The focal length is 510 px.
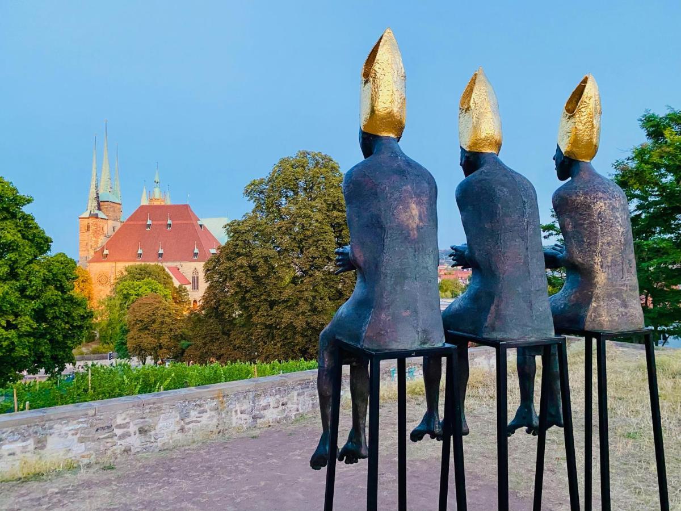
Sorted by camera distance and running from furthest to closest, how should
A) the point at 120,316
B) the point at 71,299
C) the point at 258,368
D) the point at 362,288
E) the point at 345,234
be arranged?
1. the point at 120,316
2. the point at 345,234
3. the point at 71,299
4. the point at 258,368
5. the point at 362,288

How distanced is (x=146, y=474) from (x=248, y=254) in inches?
501

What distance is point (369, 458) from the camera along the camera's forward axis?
2.72 metres

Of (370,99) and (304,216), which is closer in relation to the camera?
(370,99)

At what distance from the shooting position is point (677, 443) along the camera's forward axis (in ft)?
21.4

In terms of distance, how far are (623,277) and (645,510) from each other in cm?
264

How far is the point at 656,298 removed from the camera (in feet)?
50.3

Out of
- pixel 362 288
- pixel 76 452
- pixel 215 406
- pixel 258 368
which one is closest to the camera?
pixel 362 288

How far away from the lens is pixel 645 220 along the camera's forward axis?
15.5 m

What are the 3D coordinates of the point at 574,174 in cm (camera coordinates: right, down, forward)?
(177, -61, 383)

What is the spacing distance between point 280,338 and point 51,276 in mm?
7295

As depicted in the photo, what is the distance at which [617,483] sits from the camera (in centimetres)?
545

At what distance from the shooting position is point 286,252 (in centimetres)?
1834

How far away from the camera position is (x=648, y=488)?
531 cm

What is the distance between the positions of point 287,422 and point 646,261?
41.6 feet

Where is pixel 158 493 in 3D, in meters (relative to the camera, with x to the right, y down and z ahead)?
(-1.94, 2.54, 5.38)

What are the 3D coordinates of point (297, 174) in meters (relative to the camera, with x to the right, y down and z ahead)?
(-1.68, -3.12, 19.52)

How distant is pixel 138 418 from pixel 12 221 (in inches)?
451

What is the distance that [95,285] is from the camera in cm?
5972

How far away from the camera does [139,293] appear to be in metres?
42.3

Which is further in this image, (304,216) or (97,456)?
(304,216)

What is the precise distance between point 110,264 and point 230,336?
46280 millimetres
